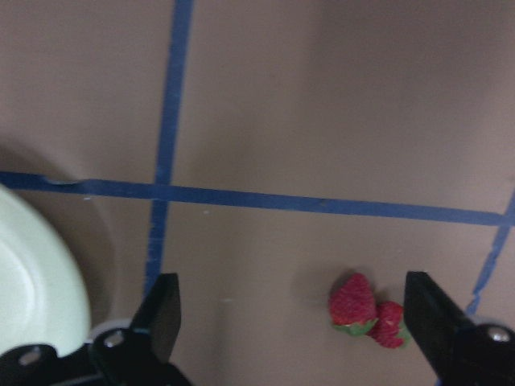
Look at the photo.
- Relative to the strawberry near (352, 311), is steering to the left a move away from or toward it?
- away from
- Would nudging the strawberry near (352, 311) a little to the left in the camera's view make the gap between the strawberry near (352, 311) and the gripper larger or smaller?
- smaller
